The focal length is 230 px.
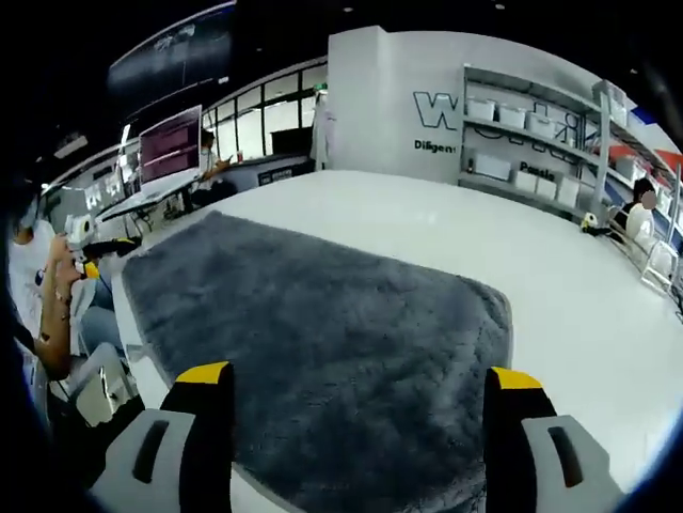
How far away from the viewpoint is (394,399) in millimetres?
156

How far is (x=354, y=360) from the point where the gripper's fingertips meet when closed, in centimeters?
6.8

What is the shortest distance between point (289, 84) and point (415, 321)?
14.764 feet

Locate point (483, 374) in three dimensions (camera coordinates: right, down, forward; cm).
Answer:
(12.0, 9.7, 16.5)

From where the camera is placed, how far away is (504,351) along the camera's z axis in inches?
7.26

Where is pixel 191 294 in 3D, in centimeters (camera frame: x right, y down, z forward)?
(-22.1, 3.7, 25.6)

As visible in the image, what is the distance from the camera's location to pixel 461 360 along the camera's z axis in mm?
180

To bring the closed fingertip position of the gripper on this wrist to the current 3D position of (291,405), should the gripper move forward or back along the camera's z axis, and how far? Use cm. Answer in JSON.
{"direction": "forward", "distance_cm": 2.4}

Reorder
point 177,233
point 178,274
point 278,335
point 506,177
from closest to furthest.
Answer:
point 278,335
point 178,274
point 177,233
point 506,177

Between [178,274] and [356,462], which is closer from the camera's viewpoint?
[356,462]

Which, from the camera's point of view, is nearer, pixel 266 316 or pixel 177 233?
pixel 266 316

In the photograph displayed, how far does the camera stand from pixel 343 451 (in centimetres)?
12.0

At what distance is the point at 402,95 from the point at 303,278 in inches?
108.08

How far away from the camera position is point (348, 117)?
2.313 meters

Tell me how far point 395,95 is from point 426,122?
495 mm

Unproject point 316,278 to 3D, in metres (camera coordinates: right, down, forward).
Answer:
(-0.046, 0.014, 0.296)

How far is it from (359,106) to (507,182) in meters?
1.853

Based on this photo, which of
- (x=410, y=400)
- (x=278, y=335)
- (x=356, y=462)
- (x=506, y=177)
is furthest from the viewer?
(x=506, y=177)

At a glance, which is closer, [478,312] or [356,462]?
[356,462]

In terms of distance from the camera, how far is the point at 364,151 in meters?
2.479

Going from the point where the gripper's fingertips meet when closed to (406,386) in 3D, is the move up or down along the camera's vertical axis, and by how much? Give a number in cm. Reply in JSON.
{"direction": "down", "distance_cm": 4.2}

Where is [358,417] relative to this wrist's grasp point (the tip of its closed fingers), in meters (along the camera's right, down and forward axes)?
(-0.007, 0.057, 0.017)

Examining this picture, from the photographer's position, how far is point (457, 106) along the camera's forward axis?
1.844m

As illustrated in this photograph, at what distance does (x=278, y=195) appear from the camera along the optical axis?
731 millimetres

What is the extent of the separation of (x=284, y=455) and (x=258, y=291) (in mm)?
201

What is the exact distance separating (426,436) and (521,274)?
323mm

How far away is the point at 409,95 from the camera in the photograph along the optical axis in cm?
201.5
